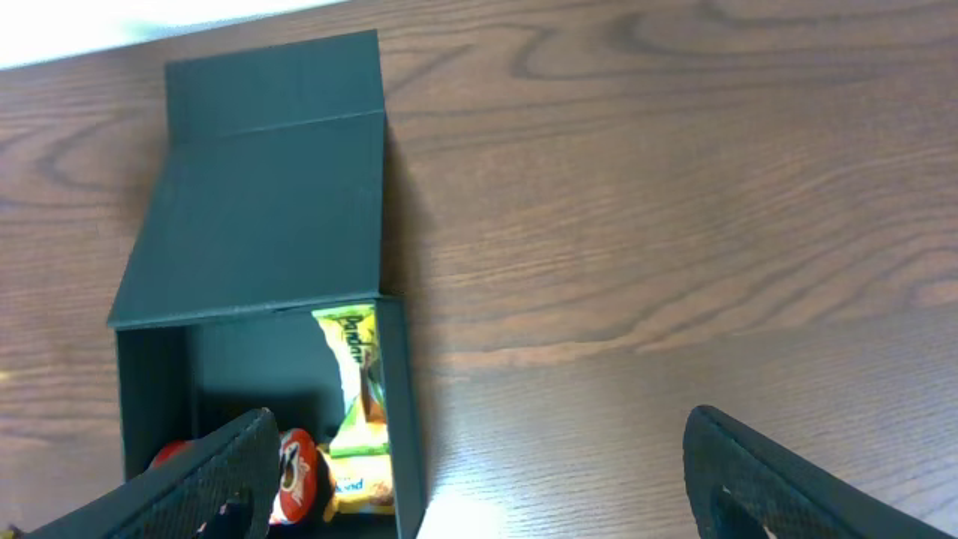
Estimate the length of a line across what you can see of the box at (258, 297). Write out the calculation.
True size ≈ 19.8 cm
Edge pixels: (112, 313), (378, 285)
Size in the image = √((378 - 112)² + (313 - 285)²) = 267 px
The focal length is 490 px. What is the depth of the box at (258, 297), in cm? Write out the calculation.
Depth = focal length · true size / size in the image = 490 · 19.8 / 267 = 36.3 cm
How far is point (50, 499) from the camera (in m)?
0.424
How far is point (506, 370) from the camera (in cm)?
40.6
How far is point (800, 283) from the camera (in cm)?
39.6
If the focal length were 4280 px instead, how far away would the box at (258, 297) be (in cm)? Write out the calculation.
Depth = focal length · true size / size in the image = 4280 · 19.8 / 267 = 317.4 cm
